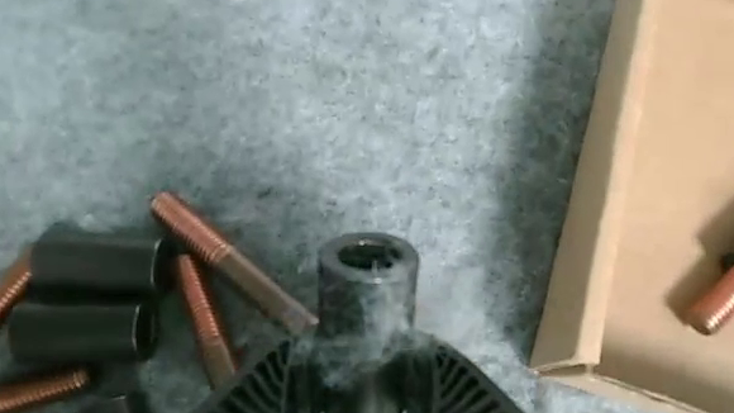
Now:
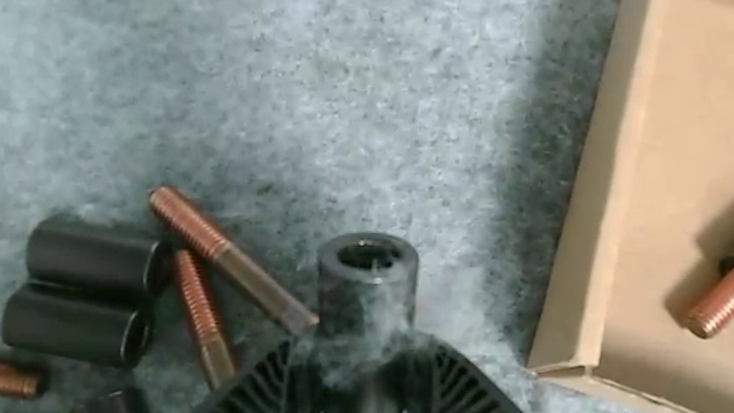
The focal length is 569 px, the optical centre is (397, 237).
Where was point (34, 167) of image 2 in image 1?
[36, 176]
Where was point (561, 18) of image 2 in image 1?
[557, 16]
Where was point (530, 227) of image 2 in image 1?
[530, 226]
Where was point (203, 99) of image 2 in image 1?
[202, 105]
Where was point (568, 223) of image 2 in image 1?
[568, 221]
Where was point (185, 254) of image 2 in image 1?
[186, 258]
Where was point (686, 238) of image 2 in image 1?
[687, 235]
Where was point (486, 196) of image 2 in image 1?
[486, 197]
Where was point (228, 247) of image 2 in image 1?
[229, 251]
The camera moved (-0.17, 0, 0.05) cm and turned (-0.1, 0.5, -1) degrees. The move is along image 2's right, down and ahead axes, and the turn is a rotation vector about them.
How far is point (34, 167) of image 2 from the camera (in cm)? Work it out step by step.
Match in image 1: (36, 176)
Lens distortion: small
Without the rotation = (36, 176) rotated by (0.1, -0.5, 1) degrees = (30, 168)
Shift in x = 30 - 34 = -4 px, too small to triangulate
Depth by eye: about 17.4 cm
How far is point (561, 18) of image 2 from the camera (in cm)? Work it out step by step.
Match in image 1: (557, 16)
Lens distortion: small
Without the rotation = (557, 16) rotated by (0.1, -0.5, 1) degrees = (556, 18)
Shift in x = 556 - 561 = -5 px, too small to triangulate
Depth by eye: about 20.1 cm
